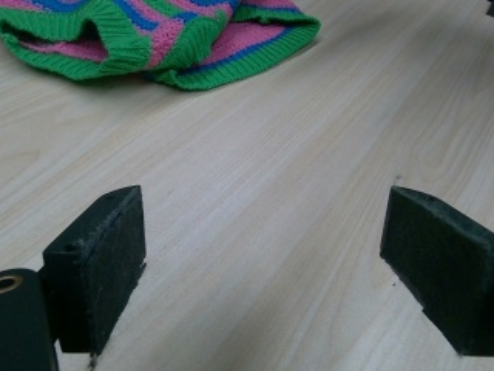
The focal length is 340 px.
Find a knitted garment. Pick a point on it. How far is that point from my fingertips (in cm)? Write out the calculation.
Where the fingertips would meet: pixel (263, 207), depth ≈ 11.4 cm
Knitted garment: pixel (199, 44), depth ≈ 21.1 cm
Ahead = object depth − fingertip depth = 21.1 − 11.4 = 9.7 cm
Right of the fingertips ≈ -3.2 cm
Down from the fingertips ≈ -9.7 cm
Straight-line distance = √(ahead² + right² + down²) = √(9.7² + (-3.2)² + (-9.7)²) = 14.1 cm
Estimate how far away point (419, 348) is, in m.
0.14
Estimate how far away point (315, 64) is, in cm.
25.3
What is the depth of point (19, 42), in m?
0.21
